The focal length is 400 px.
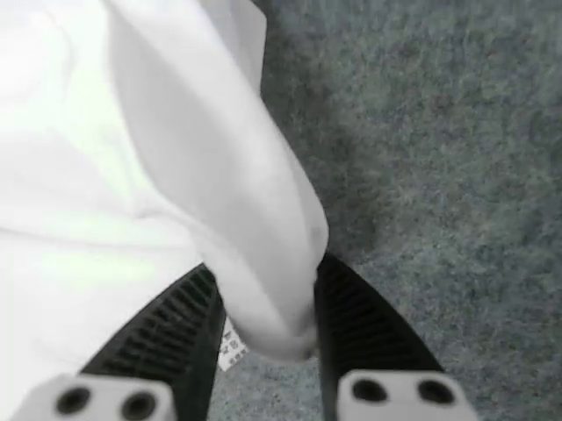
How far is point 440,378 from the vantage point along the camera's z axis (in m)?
0.078

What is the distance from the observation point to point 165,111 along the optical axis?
4.60 inches

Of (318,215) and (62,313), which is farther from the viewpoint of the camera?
(62,313)

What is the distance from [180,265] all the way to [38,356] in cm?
7.9

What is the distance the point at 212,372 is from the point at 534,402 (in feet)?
0.432

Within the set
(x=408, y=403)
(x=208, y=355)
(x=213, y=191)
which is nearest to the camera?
(x=408, y=403)

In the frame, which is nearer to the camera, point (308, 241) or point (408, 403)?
point (408, 403)

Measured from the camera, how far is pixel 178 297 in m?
0.105

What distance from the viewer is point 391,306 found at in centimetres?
10.3

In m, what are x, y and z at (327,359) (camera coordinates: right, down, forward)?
(0.011, 0.033, 0.088)

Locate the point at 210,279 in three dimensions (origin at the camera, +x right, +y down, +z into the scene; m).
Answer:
(-0.019, 0.021, 0.115)

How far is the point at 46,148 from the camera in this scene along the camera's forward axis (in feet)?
0.429

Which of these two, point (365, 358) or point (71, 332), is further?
point (71, 332)

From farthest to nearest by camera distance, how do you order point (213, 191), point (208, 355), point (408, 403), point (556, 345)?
point (556, 345) > point (213, 191) > point (208, 355) > point (408, 403)

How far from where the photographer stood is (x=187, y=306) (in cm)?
10.2

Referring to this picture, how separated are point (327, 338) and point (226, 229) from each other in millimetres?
44

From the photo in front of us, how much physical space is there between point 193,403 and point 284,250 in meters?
0.047

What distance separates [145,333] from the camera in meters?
0.092

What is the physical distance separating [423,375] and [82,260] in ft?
0.404

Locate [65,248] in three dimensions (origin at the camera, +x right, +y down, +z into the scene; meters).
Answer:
(-0.078, 0.016, 0.148)

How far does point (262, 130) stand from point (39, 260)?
0.103 metres

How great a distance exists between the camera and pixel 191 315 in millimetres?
100

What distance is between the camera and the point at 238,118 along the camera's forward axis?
0.371 ft
